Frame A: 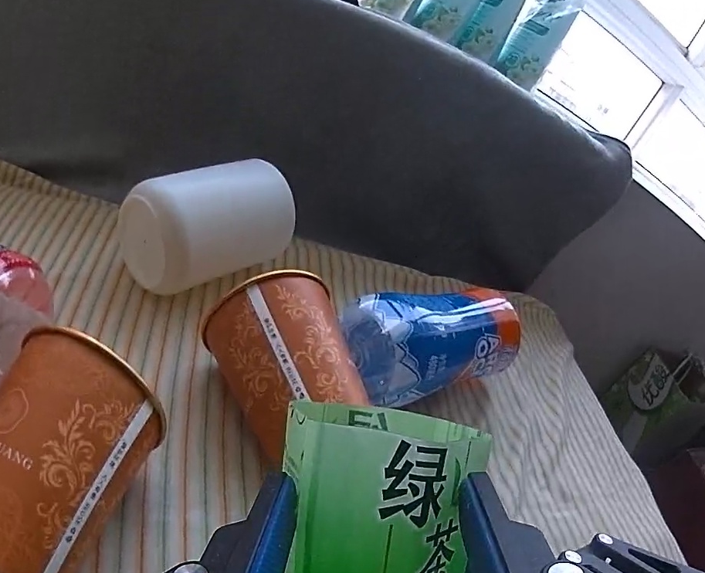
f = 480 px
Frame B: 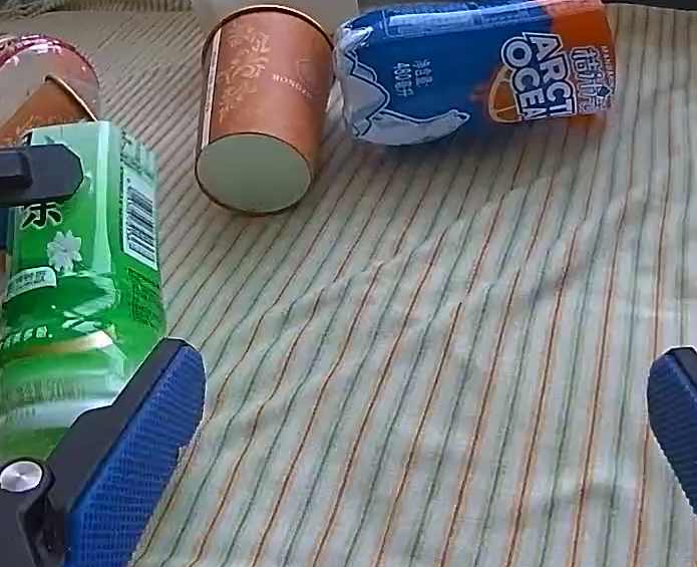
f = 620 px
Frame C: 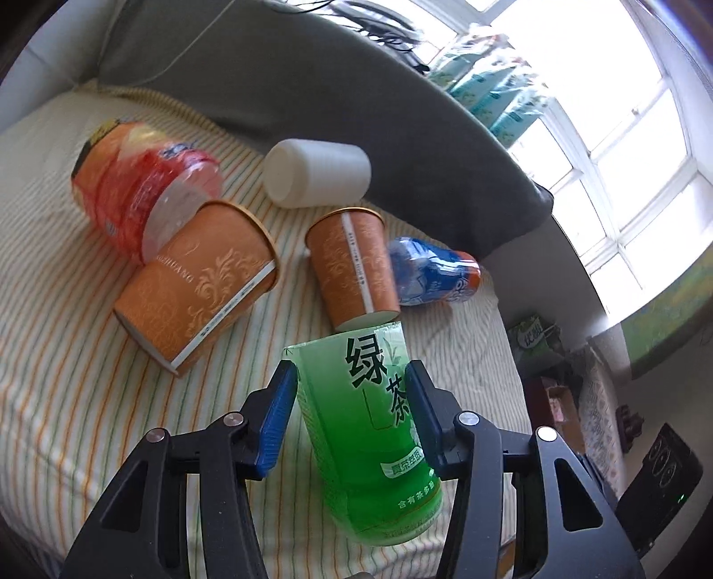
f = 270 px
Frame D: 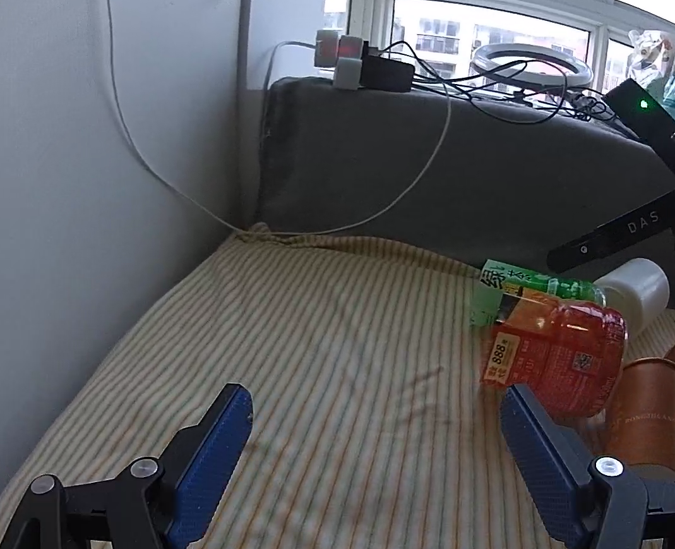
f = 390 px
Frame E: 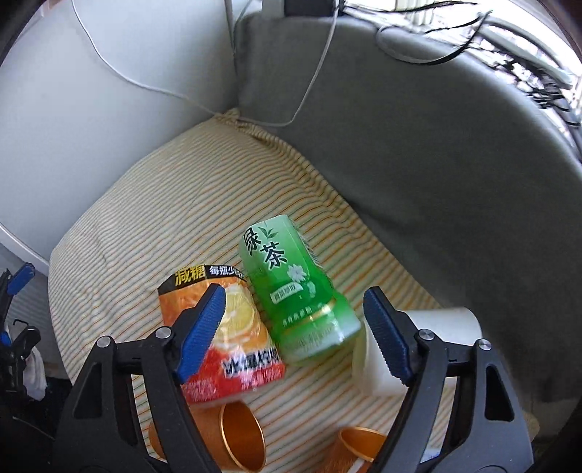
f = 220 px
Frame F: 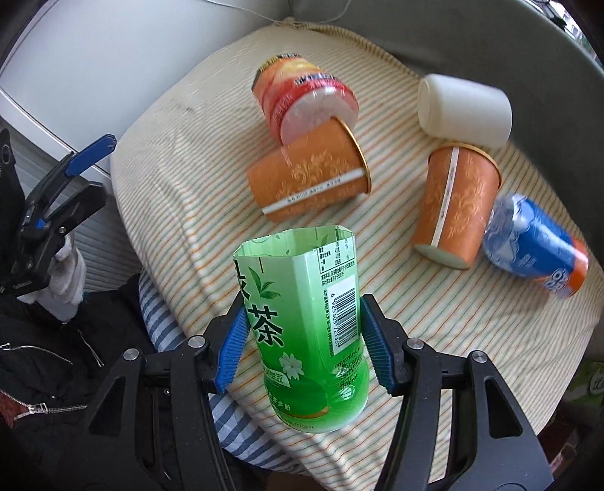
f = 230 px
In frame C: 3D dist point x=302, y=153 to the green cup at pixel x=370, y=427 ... 8.5 in
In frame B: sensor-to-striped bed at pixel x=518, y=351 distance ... 8.1 in
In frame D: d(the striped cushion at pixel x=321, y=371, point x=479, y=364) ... 5.0 in
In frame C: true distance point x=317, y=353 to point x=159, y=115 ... 14.4 in
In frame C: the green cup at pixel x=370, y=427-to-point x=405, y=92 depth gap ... 6.8 in
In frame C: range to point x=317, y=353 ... 4.6 in
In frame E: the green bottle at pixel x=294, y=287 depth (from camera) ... 5.9 in
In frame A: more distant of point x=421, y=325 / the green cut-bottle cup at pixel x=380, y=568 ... Point x=421, y=325
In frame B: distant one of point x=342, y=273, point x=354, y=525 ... Point x=342, y=273
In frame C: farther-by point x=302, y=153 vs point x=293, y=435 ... 2.5 in
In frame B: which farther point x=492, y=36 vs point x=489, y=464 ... Point x=492, y=36
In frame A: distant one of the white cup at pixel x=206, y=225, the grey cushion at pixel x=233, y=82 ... The grey cushion
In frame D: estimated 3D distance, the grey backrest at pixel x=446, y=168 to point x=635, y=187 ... 9.6 in
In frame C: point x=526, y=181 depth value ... 14.3 in
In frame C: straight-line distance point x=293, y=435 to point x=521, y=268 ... 22.0 in
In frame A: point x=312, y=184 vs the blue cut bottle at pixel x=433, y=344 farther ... Point x=312, y=184
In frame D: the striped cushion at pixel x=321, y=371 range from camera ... 11.2 in
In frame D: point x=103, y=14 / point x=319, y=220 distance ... 13.9 in
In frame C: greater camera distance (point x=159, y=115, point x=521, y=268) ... Point x=521, y=268
